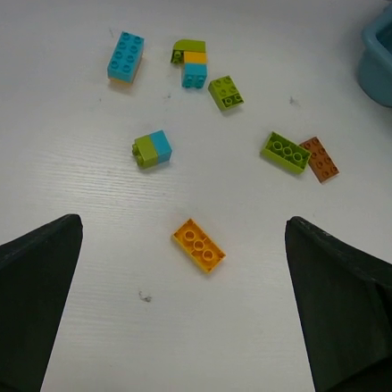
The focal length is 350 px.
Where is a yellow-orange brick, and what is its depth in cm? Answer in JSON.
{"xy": [197, 245], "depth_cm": 42.5}
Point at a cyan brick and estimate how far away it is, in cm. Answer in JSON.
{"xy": [127, 55], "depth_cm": 45.4}
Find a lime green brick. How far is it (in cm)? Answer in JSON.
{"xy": [286, 151], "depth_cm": 48.5}
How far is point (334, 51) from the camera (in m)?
0.58
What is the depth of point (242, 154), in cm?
48.8
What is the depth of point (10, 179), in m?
0.42
